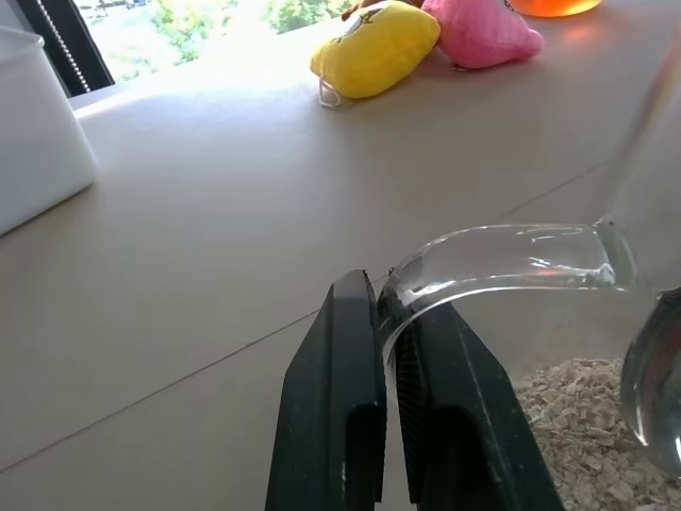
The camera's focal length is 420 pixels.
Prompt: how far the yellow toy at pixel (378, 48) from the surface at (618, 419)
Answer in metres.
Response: They're about 0.282 metres apart.

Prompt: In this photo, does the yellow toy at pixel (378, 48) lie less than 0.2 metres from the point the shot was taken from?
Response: no

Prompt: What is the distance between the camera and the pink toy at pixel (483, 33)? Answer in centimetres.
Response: Around 33.5 centimetres.

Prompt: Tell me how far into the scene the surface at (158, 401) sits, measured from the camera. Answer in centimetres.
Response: About 15.2 centimetres.

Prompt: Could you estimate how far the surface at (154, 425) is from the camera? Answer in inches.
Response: I'd estimate 5.7 inches.

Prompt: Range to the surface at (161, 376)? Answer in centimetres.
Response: It's about 16.0 centimetres away.

